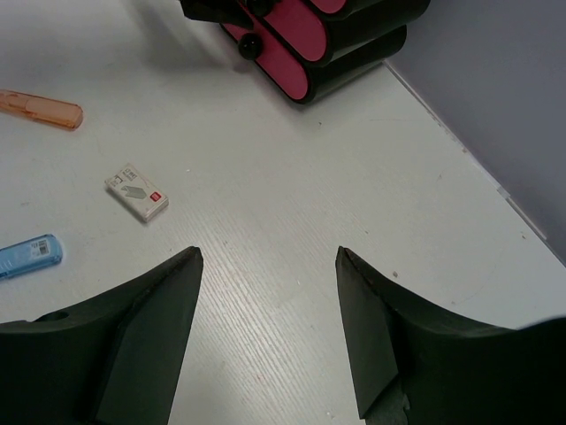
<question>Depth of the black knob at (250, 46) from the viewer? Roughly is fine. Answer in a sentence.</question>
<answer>The depth is 16 inches.</answer>
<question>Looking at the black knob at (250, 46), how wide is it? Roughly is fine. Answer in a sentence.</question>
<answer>It measures about 1 inch.</answer>
